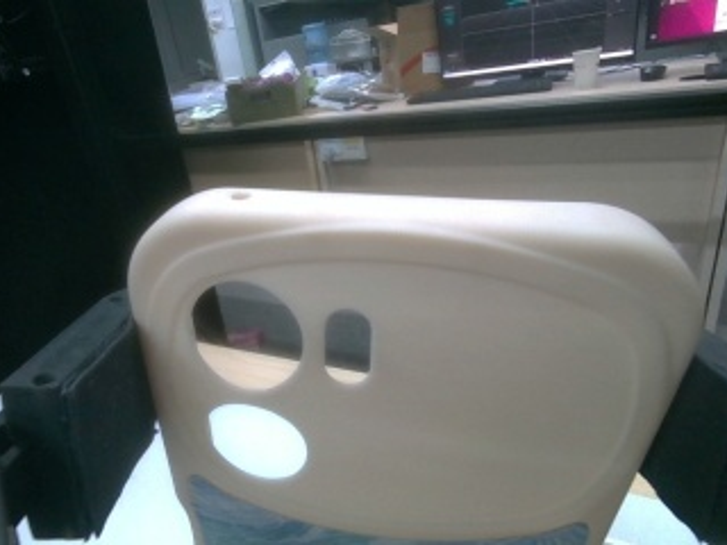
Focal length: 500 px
estimated depth of the phone case @ column 437, row 364 - 7.4 cm
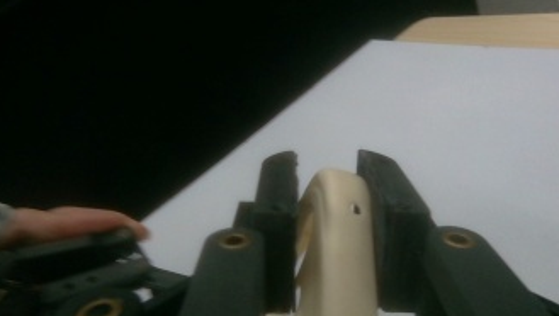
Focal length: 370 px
estimated depth of the case @ column 333, row 250 - 7.6 cm
